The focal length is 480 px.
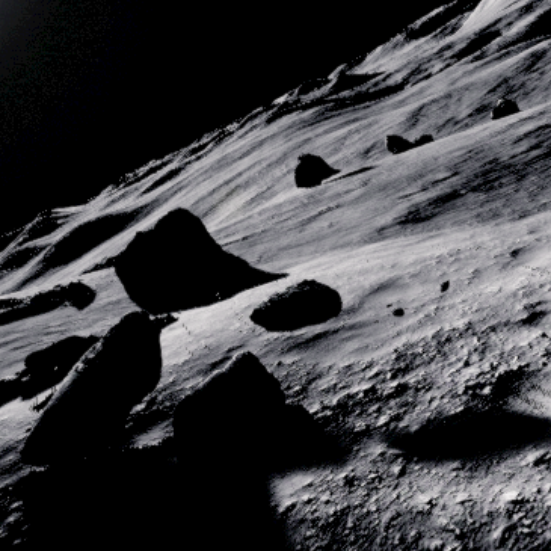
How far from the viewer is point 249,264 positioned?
15272mm

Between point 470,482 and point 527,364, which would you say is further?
point 527,364

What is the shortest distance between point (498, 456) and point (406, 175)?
18661 millimetres

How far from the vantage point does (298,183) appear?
108ft

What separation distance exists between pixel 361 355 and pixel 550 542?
10.7 feet

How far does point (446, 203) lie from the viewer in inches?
563

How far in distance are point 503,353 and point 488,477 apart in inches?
68.9

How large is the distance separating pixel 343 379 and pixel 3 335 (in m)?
12.2

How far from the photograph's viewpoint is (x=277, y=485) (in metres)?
3.64

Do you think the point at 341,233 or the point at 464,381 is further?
the point at 341,233

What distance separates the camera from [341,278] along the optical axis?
8941mm

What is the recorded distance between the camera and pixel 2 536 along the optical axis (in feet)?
15.5

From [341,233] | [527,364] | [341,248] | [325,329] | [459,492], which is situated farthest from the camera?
[341,233]

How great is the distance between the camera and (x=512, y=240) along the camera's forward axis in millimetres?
7930

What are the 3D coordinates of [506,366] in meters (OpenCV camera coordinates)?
(2.06, 0.80, 4.05)

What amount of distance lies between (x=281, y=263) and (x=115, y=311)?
4.72 meters

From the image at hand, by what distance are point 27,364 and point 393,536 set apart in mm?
7349

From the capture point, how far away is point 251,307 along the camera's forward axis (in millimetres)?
9008

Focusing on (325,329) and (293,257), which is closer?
(325,329)

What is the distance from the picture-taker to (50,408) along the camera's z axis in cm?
565

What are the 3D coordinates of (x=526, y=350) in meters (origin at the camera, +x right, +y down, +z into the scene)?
(2.31, 0.69, 4.18)

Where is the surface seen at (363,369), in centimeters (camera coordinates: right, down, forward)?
(98, 101, 514)

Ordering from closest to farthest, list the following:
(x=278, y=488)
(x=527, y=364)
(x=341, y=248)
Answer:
(x=278, y=488), (x=527, y=364), (x=341, y=248)
